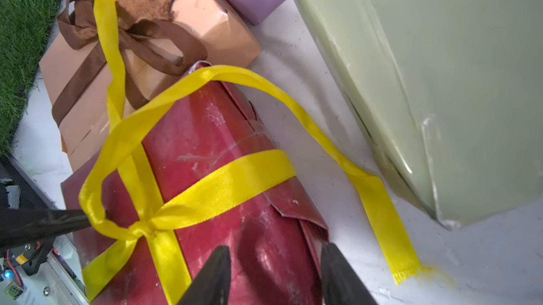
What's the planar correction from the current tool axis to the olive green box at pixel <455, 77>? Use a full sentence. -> To center the olive green box at pixel <455, 77> on the tool axis, the gripper moves 7.5 cm right and 6.6 cm up.
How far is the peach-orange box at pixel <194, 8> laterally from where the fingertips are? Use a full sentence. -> The off-center distance of the peach-orange box at pixel <194, 8> from the gripper centerline is 5.3 cm left.
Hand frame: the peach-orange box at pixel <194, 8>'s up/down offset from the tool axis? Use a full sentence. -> In gripper coordinates, the vertical delta from the gripper's pointing axis to the peach-orange box at pixel <194, 8> is 9.1 cm up.
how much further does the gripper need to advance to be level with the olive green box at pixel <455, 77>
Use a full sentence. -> Moving straight along its axis, the tool tip reaches the level of the olive green box at pixel <455, 77> after 2.8 cm.
